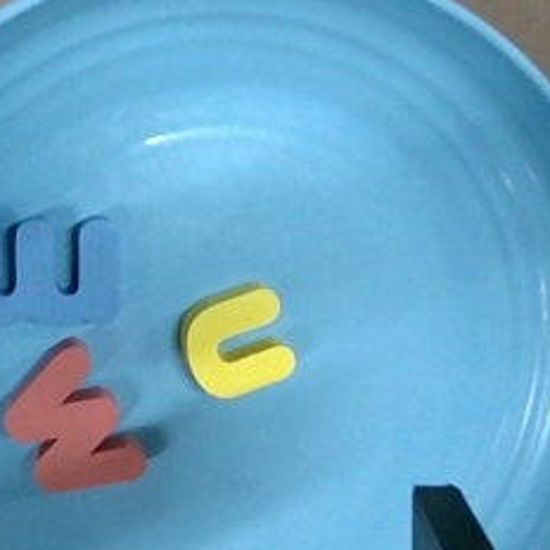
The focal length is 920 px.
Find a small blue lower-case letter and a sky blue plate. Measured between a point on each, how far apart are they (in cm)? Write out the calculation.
Small blue lower-case letter: at (34, 295), depth ~ 20.1 cm
Sky blue plate: at (285, 117), depth ~ 21.2 cm
Gap in the image plane ~ 6.9 cm
Depth gap = 21.2 - 20.1 = 1.1 cm
Total distance = sqrt(gap in the image plane**2 + depth gap**2) = sqrt(6.9**2 + 1.1**2) = 7.0 cm
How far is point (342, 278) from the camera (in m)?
0.22
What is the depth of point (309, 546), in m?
0.23
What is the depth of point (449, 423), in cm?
23.0
